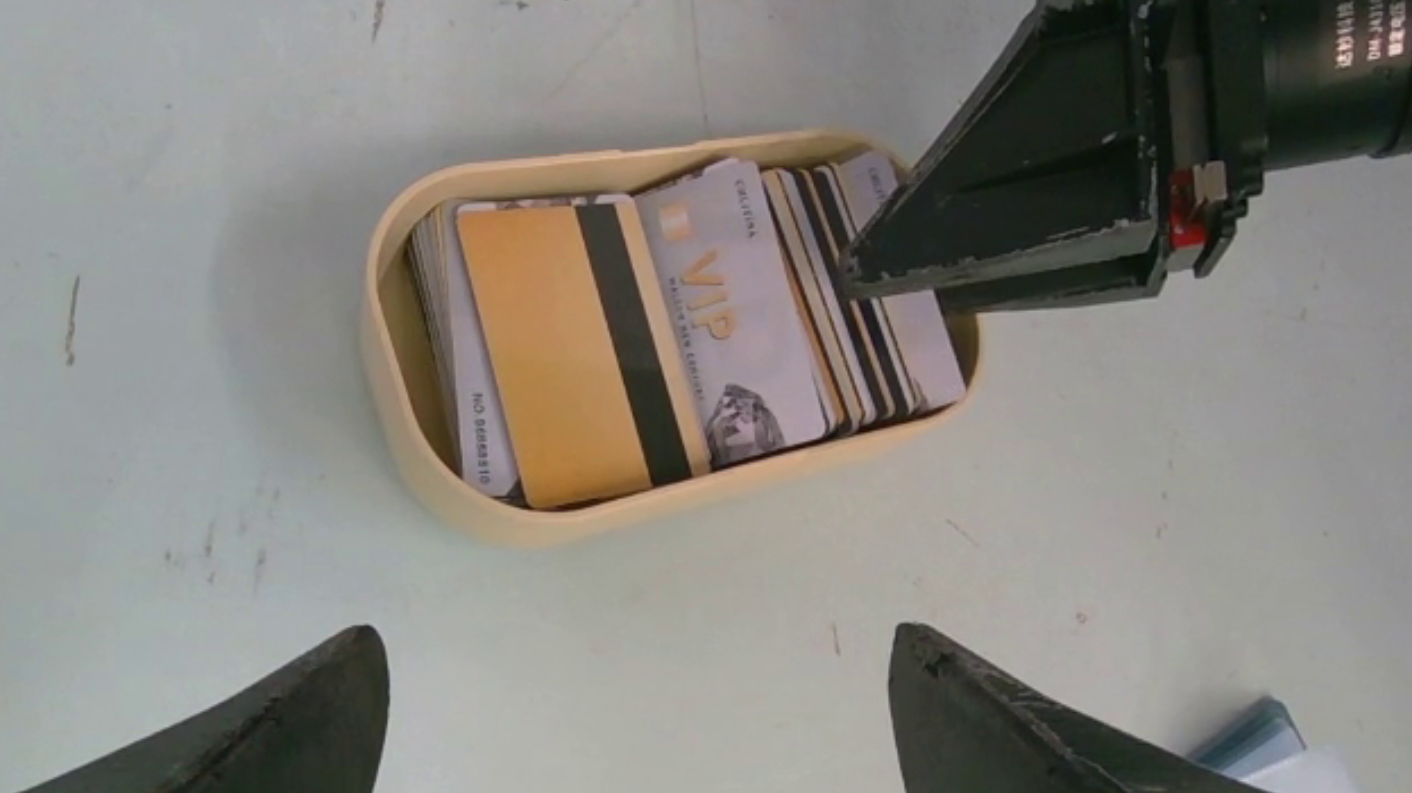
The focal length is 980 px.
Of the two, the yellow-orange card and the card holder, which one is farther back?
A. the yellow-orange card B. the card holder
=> B.
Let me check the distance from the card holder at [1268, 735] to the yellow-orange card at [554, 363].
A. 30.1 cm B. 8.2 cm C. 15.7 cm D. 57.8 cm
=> A.
